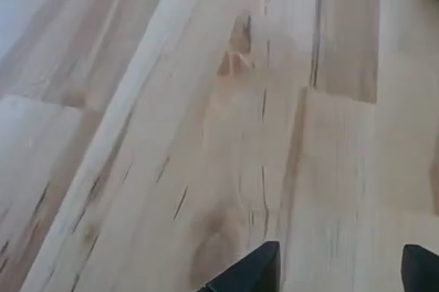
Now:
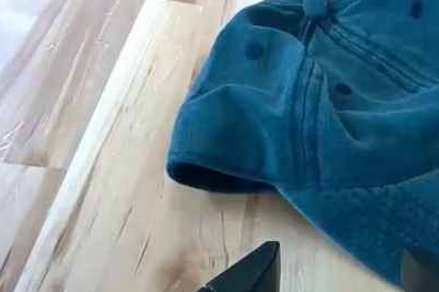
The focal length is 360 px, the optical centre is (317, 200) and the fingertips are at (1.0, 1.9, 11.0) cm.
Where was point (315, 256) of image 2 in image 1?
[357, 218]
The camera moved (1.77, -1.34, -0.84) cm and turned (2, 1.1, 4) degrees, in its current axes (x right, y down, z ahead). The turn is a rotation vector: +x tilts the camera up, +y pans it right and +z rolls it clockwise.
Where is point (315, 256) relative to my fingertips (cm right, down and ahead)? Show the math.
In image 1: (357, 218)
Lens distortion: small
With the camera's turn undone = (357, 218) rotated by (-2, -1.1, -4) degrees = (352, 228)
Parallax in x = 352 - 315 = 37 px
Pixels from centre = 352 - 317 = 35 px
Depth = (focal length * move right - pixels from centre * move ahead) / parallax = (360 * 1.77 - 35 * (-0.84)) / 37 = (637.2 - (-29.4)) / 37 = 666.6 / 37 = 18.0 cm
Right of the camera = (x - centre x) * depth / focal length = (315 - 317) * 18.0 / 360 = -0.1 cm
Down from the camera = (y - centre y) * depth / focal length = (256 - 200) * 18.0 / 360 = 2.8 cm
Offset = (right, down, depth) - fingertips = (-0.1, 2.8, 18.0) - (1.0, 1.9, 11.0) = (-1.1, 0.9, 7.0) cm
Between the fingers? no
